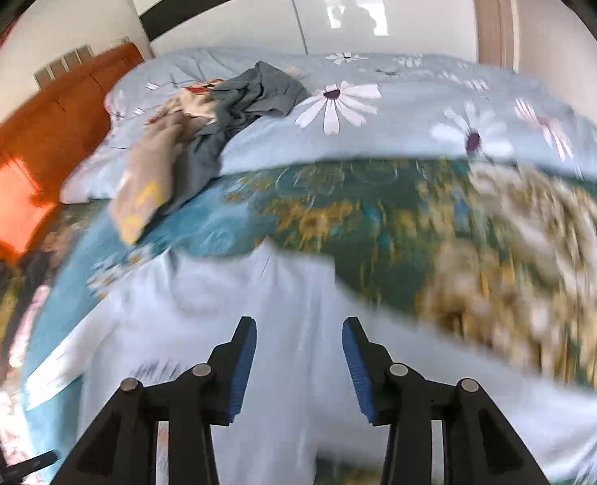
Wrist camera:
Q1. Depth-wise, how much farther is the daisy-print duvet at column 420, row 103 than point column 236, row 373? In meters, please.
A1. The front-to-back separation from point column 236, row 373 back to the daisy-print duvet at column 420, row 103 is 0.267 metres.

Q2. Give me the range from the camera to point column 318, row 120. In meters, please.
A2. The camera depth at point column 318, row 120 is 0.387 metres.

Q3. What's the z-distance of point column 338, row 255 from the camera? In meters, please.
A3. The distance between the lens and point column 338, row 255 is 0.261 metres.

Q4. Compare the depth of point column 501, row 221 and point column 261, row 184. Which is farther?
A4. Of point column 501, row 221 and point column 261, row 184, the one sitting further away is point column 261, row 184.

